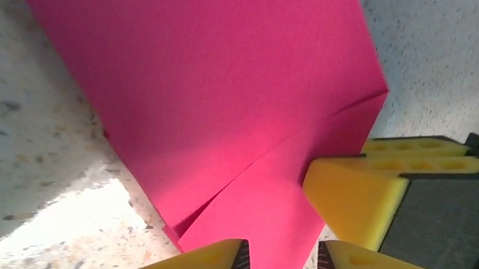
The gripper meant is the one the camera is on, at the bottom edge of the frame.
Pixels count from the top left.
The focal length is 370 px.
[INFO] the paper at (205, 20) along-axis offset from fingertips: 4 cm
[INFO] wrist frame vert delta from the gripper axis to the paper at (205, 20): Up 5 cm
[INFO] lateral correction for the paper at (205, 20): Left
